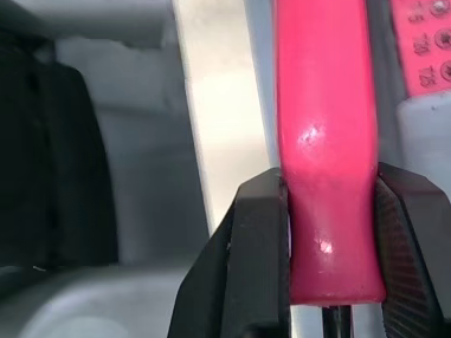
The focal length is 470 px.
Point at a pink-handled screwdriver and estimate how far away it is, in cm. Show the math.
Position in the image: (324, 85)
Endpoints: (282, 165), (376, 160)
Span in pixels = √((376 − 282)² + (165 − 160)²) = 94 px
Actual span ≈ 1.8 cm
Depth = focal length × actual span ÷ span in pixels = 470 × 1.8 ÷ 94 = 9.0 cm
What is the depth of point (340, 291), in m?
0.081
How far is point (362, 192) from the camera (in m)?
0.086
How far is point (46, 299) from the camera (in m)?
0.216
